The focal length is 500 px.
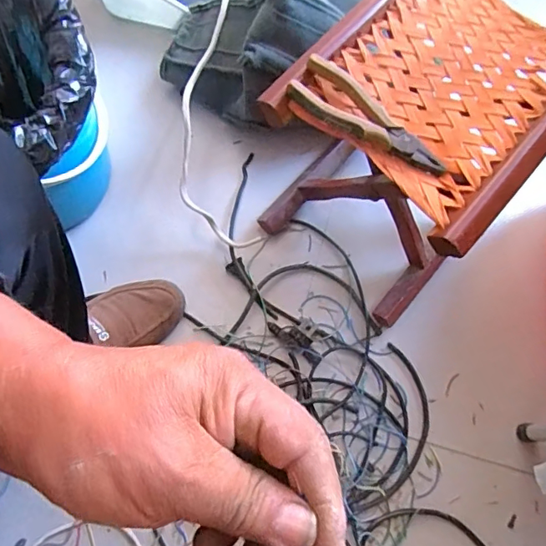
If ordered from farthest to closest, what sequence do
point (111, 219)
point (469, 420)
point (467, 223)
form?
1. point (111, 219)
2. point (469, 420)
3. point (467, 223)

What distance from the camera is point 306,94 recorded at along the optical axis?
48.4 centimetres

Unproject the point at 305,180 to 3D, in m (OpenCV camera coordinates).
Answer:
(0.050, -0.140, 0.761)

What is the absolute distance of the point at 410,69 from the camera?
52.5cm

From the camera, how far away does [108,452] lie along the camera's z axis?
0.168m

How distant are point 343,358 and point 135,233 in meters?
0.380

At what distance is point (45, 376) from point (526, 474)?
66.6 cm

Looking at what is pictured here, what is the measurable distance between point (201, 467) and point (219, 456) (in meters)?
0.012

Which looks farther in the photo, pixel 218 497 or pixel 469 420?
pixel 469 420

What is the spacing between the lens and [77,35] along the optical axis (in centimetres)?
57.2

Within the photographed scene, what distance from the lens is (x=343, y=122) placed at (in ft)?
1.594

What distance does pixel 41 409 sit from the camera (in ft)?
0.582

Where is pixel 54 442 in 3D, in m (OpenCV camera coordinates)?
(-0.075, 0.058, 0.173)

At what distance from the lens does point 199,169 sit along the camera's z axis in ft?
2.642

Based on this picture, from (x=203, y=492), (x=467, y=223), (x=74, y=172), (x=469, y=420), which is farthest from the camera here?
(x=469, y=420)

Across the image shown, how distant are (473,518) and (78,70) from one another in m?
0.722

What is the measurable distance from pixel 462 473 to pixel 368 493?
0.128 metres

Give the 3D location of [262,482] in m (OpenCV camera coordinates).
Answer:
(-0.004, 0.079, 0.191)

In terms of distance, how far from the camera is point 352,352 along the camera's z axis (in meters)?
0.707

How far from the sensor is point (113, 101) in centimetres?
87.2

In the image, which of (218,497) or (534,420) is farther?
(534,420)

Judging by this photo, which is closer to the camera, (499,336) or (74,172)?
(74,172)

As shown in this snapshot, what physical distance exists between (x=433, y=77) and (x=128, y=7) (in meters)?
0.579
